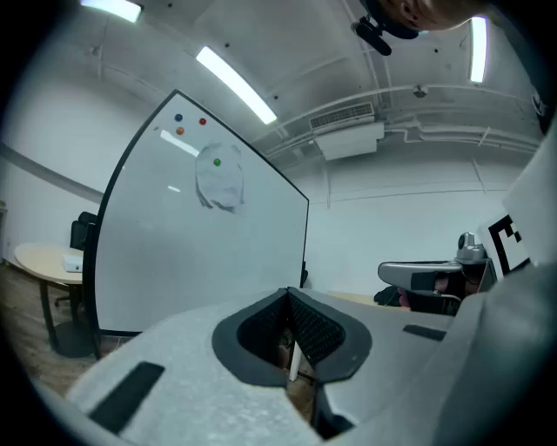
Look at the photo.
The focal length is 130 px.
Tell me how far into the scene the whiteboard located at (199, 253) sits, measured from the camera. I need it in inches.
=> I'd estimate 17.8 inches.
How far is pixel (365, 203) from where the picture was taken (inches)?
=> 70.1 inches.
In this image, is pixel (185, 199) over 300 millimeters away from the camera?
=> Yes.
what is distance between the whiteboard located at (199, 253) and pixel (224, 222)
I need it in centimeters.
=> It's about 16.7 centimeters.
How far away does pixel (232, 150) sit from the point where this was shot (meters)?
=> 0.558 meters.
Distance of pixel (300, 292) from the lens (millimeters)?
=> 102 millimeters or so.
